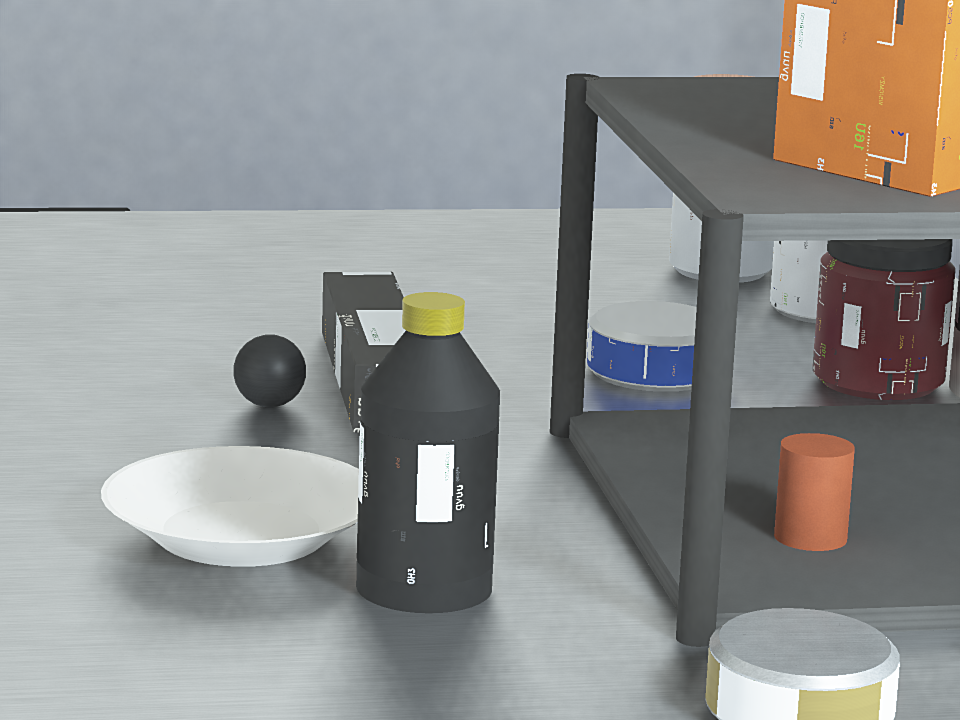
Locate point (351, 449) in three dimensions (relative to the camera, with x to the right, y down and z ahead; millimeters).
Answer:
(-73, 51, 1581)

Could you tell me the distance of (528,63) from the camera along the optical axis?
467.1 cm

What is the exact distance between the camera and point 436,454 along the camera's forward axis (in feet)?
4.371

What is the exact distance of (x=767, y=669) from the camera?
1.220m

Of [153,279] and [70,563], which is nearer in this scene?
[70,563]

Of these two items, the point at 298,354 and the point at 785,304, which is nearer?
the point at 298,354

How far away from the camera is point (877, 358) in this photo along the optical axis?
5.546ft

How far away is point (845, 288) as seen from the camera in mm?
1689

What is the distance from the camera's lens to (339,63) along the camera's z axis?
15.191 feet

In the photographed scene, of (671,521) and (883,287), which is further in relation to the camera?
(883,287)

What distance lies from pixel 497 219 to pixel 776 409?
0.495m

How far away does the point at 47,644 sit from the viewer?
130.4 cm

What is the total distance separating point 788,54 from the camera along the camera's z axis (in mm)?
1363

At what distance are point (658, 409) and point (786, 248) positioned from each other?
23.1 centimetres

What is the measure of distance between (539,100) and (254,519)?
328.3 centimetres

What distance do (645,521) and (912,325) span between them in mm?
309

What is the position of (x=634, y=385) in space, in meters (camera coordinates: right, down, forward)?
(0.094, 0.016, 1.701)
